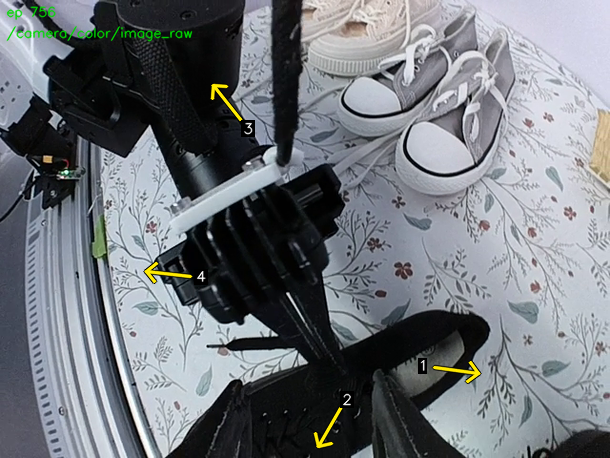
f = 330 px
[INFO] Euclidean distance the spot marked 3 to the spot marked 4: 24.6 cm
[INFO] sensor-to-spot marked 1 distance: 22.3 cm
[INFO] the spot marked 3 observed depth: 13.8 cm
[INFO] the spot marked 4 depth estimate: 31.6 cm
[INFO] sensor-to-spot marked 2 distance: 18.1 cm
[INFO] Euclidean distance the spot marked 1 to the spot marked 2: 14.2 cm
